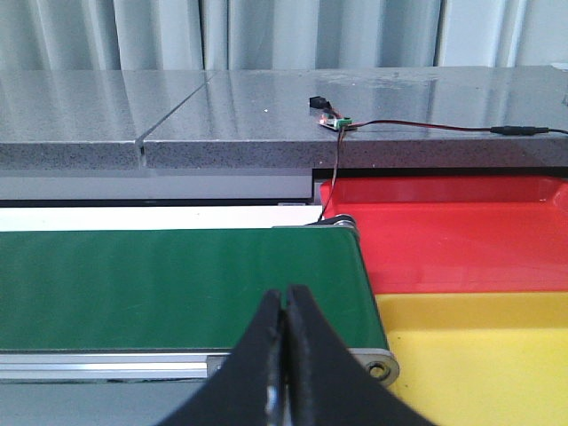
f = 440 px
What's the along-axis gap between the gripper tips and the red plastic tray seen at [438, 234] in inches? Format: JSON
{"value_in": 14.9}

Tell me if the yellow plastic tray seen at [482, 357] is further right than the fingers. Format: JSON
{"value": true}

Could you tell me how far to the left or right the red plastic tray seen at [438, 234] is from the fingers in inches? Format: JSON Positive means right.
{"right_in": 7.1}

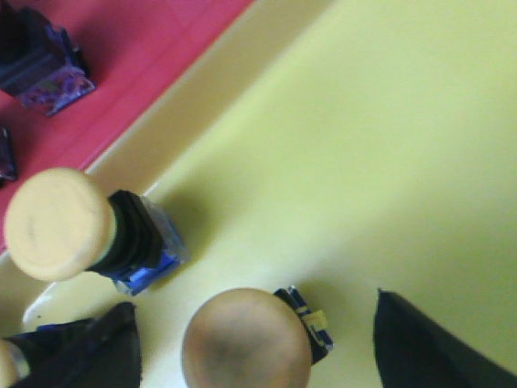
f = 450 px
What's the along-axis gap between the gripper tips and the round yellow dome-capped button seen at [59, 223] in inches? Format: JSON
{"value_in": 1.5}

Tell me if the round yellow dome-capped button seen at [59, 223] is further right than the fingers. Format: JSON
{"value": false}

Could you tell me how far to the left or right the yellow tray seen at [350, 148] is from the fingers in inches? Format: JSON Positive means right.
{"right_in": 1.7}

